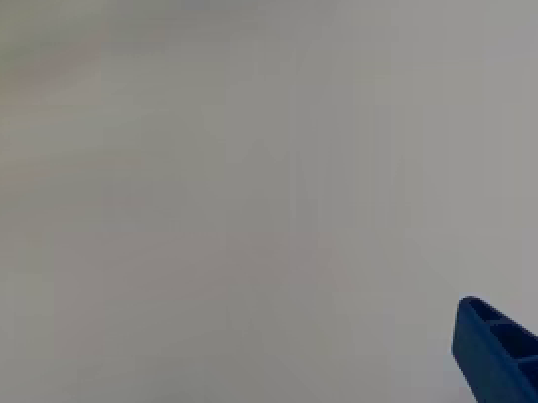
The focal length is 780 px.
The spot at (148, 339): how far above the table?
0.0 inches
